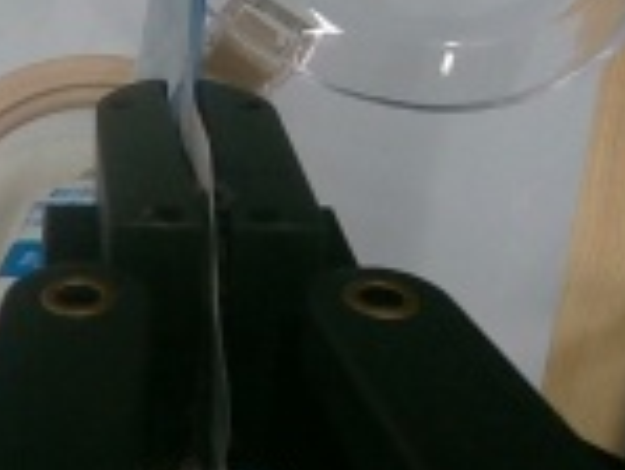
**What depth does the camera see the spot at pixel (555,325) at in millimetres? Digits only.**
308

**What depth does the camera see the spot at pixel (190,182) at in millimetres? Digits only.**
95

**What depth does the camera see the spot at pixel (169,136) at in millimetres? Digits only.**
107

**What depth does the camera see the spot at pixel (111,362) at in millimetres? Digits only.**
69

**What depth does the camera see the spot at pixel (450,165) at in millimetres? Digits only.**
300

**What depth does the camera see the spot at pixel (362,65) at in millimetres? Digits only.**
159

**Roughly how far is the spot at pixel (362,65) from the spot at pixel (190,182) in the actual scene in millimetres? Digits only.**
71

